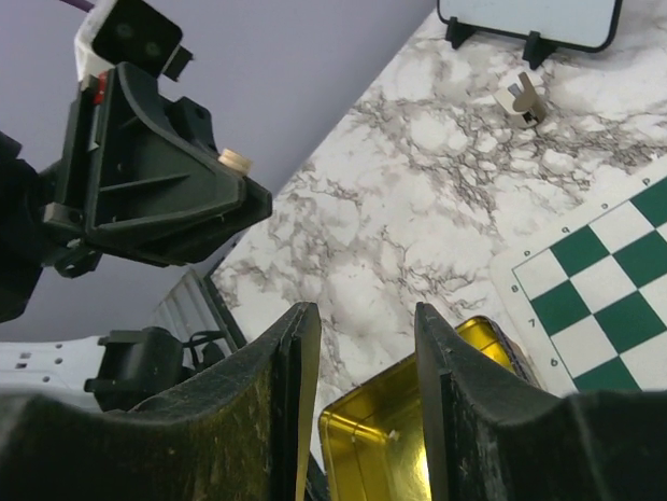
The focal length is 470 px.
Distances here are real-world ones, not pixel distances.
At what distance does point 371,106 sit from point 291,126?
0.143 m

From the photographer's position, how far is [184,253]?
0.258m

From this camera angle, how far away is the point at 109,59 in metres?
0.286

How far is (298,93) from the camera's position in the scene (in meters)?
0.745

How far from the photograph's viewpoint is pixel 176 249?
0.839 feet

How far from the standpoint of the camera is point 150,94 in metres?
0.263

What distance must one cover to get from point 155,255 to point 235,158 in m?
0.071

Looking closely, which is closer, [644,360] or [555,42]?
[644,360]

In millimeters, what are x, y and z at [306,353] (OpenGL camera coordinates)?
(-7, -27, -122)

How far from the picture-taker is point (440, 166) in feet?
1.742

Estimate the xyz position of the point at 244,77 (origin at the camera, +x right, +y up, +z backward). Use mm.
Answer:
(-128, 254, -701)

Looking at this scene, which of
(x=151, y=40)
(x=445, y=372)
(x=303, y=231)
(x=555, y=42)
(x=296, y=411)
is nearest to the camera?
(x=445, y=372)

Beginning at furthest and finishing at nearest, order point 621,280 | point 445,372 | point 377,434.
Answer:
point 377,434 > point 621,280 > point 445,372

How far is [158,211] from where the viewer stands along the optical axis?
234mm

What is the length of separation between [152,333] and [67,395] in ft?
0.290

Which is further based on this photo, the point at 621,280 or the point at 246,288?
the point at 246,288

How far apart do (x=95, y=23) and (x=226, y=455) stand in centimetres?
29.4

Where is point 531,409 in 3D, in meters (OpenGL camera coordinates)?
(0.027, -0.022, -0.061)

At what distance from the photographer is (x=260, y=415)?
81mm

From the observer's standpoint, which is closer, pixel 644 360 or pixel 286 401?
pixel 286 401

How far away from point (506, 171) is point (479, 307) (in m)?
0.151

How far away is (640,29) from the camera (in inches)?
17.36

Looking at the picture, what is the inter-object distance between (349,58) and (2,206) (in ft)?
1.918
